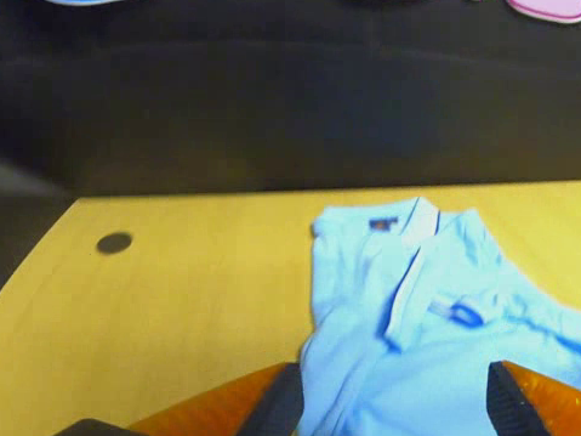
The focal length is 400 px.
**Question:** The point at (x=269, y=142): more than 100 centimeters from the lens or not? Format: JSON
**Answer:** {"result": false}

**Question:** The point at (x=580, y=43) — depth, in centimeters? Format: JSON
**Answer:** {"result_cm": 38.6}

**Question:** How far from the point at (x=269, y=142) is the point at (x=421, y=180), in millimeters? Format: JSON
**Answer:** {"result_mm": 239}

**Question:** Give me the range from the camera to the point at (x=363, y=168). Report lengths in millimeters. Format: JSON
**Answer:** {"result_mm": 556}

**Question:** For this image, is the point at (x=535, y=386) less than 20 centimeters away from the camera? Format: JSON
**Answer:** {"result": true}

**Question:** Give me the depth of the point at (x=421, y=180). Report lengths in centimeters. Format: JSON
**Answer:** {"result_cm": 57.1}

